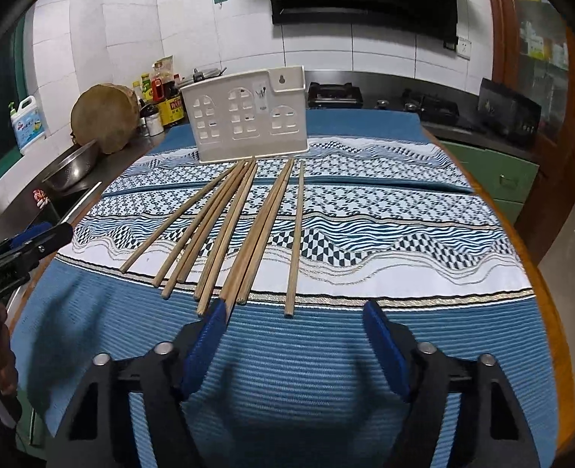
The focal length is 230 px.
[request] Any idea how far the stove at (x=426, y=102) is from point (x=371, y=261)?
[reply] 36in
[request] How far apart, point to point, are point (x=187, y=197) and the holder at (x=247, y=117)?
[reply] 6in
[request] What's the depth to the stove at (x=426, y=102)?
[reply] 28in
[request] Tell me if the holder at (x=247, y=117) is farther away than point (x=371, y=261). Return a boolean.
[reply] true
[request] At what distance from the camera does point (x=472, y=190) appear?
[reply] 10in
[request] Tell me the distance from the viewpoint to point (x=374, y=218).
[reply] 9in
[request] Depth reading at point (x=319, y=422)?
[reply] 4in
